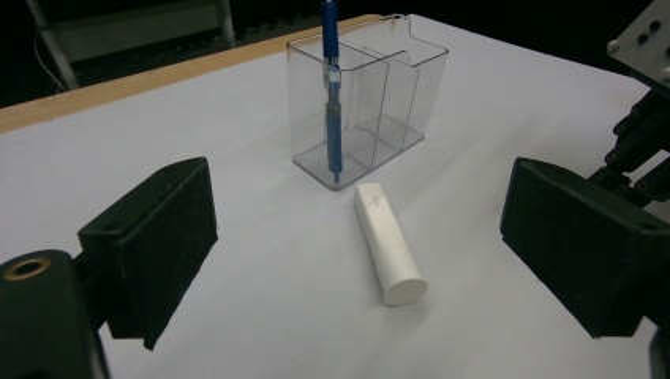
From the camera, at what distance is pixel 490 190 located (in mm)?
288

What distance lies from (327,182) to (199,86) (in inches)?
9.08

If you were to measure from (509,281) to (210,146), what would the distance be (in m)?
0.268

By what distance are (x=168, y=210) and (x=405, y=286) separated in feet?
0.496

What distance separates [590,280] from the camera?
0.233ft

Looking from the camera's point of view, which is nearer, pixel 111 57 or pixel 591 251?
pixel 591 251

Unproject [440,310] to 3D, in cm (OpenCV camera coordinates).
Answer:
(6.3, 7.2, 20.5)

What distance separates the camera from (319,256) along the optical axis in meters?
0.230

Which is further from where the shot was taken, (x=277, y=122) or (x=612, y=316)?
(x=277, y=122)

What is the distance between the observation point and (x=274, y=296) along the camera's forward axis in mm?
207

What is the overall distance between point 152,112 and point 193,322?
25.2 cm

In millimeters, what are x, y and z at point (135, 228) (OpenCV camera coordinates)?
(-37, 7, 63)

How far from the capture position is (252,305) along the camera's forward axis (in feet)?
0.662

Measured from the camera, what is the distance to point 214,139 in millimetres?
325

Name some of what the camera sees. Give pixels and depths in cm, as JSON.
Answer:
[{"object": "pen", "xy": [332, 95], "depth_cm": 22.5}, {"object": "box", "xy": [380, 103], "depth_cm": 25.1}]

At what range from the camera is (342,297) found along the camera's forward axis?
0.684 feet

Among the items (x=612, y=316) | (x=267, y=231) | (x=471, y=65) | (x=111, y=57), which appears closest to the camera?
(x=612, y=316)

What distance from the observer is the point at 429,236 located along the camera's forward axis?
0.248 meters
